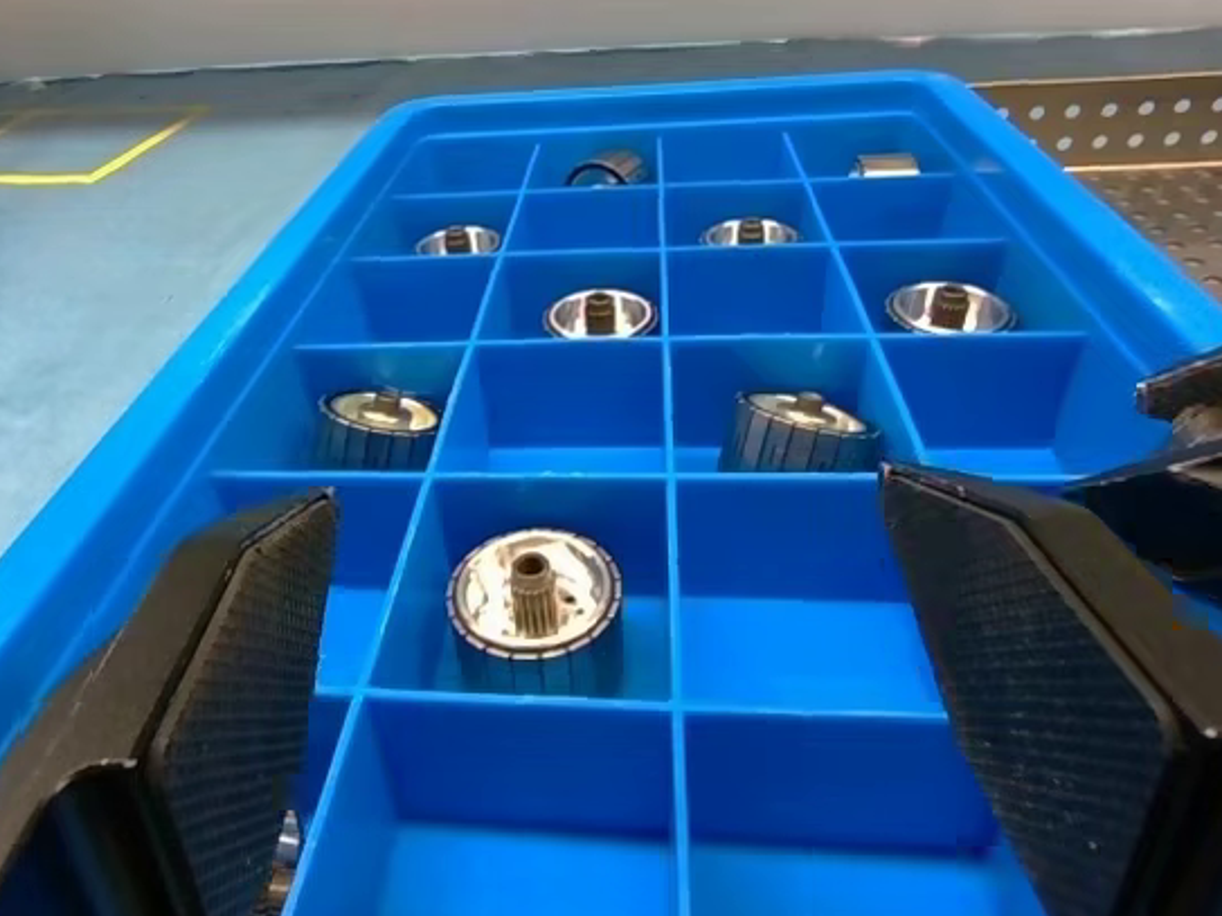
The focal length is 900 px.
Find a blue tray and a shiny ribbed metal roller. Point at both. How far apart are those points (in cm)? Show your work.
Blue tray: at (773, 770), depth ≈ 13.7 cm
Shiny ribbed metal roller: at (786, 433), depth ≈ 20.0 cm
Gap in the image plane ≈ 5.3 cm
Depth gap = 20.0 - 13.7 = 6.3 cm
Distance = √(gap in the image plane² + depth gap²) = √(5.3² + 6.3²) = 8.2 cm
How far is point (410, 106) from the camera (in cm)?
36.7
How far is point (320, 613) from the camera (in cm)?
10.0
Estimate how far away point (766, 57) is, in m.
0.595
